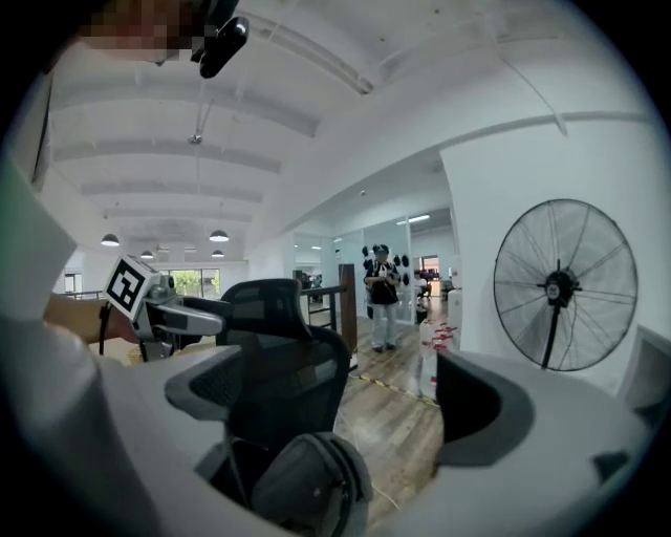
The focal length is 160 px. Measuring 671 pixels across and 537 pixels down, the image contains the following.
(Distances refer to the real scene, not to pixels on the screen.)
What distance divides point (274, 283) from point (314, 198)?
216.1 centimetres

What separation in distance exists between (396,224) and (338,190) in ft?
6.92

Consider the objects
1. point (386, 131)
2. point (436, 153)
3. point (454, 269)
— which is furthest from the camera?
point (454, 269)

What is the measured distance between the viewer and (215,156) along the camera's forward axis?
2325 mm

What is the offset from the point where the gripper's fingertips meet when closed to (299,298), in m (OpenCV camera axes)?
(-0.089, 0.016, 0.291)

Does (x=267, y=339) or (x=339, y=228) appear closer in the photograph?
(x=267, y=339)

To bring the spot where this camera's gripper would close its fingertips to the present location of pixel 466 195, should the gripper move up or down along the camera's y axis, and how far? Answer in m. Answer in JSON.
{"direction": "up", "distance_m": 0.606}

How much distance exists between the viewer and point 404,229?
3.33 metres

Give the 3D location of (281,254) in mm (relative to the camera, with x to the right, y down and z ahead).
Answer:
(-1400, -431, 3884)

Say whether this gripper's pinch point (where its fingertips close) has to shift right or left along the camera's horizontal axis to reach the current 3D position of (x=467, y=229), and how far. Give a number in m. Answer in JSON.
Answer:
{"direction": "right", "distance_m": 0.936}

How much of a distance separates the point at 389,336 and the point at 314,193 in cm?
250.2

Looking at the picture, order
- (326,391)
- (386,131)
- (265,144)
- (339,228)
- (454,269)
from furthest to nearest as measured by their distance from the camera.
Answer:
(339,228), (265,144), (454,269), (386,131), (326,391)

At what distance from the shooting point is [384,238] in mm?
3727

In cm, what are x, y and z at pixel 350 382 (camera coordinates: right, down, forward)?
(15.6, 123.9, 155.9)

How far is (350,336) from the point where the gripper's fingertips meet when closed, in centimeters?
200.5

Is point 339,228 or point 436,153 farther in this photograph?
point 339,228

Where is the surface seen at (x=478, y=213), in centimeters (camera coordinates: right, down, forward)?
(99.1, -40.5, 85.2)

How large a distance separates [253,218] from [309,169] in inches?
155.98

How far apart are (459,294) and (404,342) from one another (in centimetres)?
125.3

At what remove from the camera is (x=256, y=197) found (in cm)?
424.1

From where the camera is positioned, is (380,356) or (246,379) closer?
(246,379)

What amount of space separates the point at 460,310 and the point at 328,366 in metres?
2.11

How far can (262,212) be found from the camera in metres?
4.44

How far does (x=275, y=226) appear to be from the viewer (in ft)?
11.71

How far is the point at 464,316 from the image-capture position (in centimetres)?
94.2

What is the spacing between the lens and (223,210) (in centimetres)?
454.6

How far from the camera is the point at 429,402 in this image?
1051 millimetres
